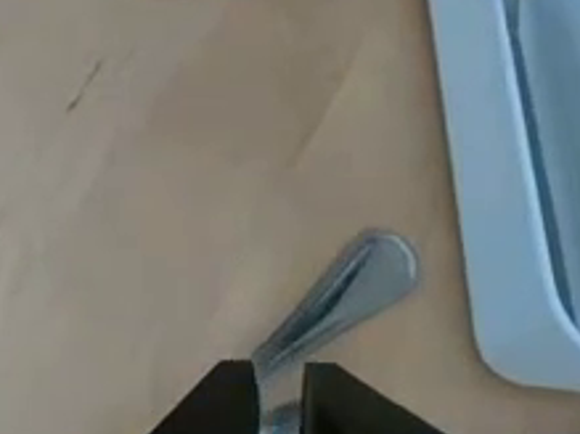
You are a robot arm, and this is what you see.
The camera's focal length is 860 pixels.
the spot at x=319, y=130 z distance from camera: 280mm
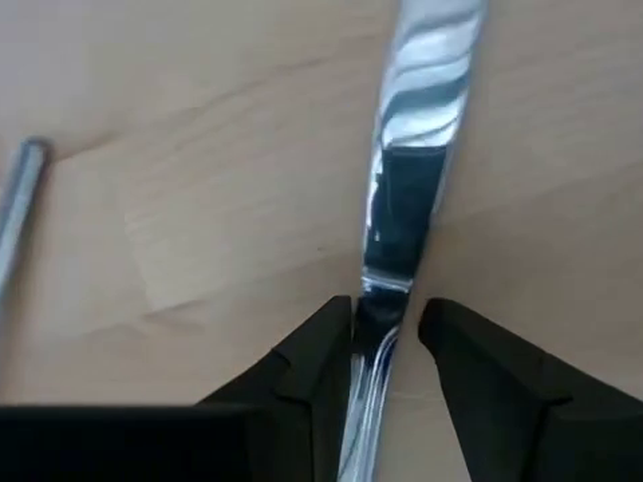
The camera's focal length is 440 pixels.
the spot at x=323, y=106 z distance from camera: 97mm
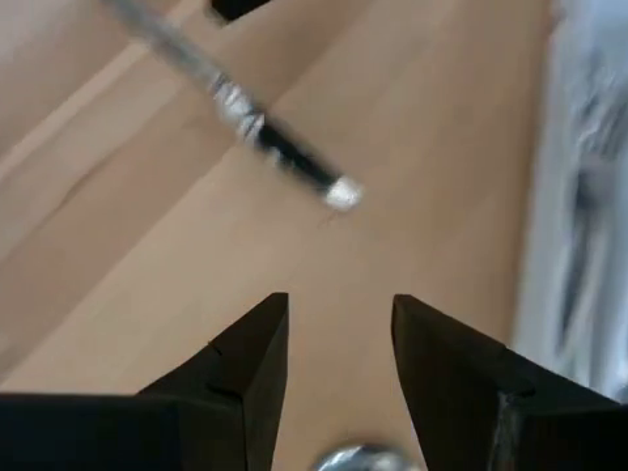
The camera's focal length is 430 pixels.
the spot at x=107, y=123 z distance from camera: 253mm
